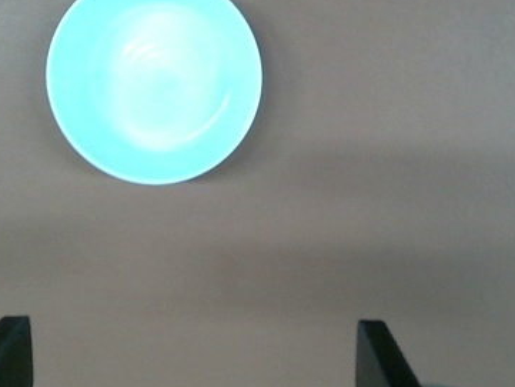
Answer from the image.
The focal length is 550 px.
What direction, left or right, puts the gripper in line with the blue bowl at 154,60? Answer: Left
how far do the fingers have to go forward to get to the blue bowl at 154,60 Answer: ~7.4 inches
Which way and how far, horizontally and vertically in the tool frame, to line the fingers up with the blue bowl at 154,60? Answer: Left: 1.5 inches; up: 3.2 inches
